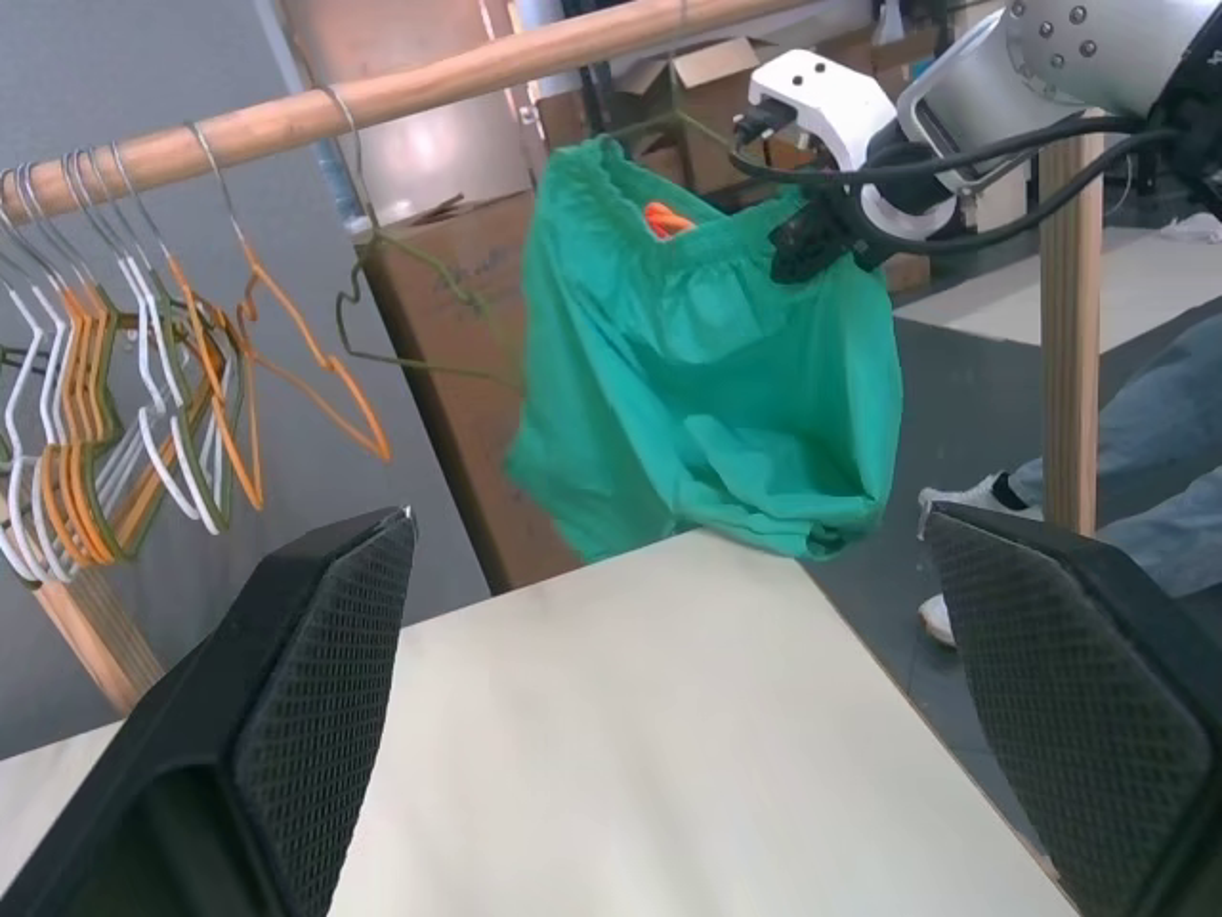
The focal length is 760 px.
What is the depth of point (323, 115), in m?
0.376
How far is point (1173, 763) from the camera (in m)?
0.061
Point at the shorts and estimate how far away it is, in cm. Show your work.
Position in the image: (716, 373)
Edge pixels: (526, 343), (902, 375)
Apparent size = √((902 − 526)² + (375 − 343)²) = 377 px
True size ≈ 27.7 cm
Distance from the camera = focal length × true size / apparent size = 760 × 27.7 / 377 = 55.8 cm
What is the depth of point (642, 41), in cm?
38.3
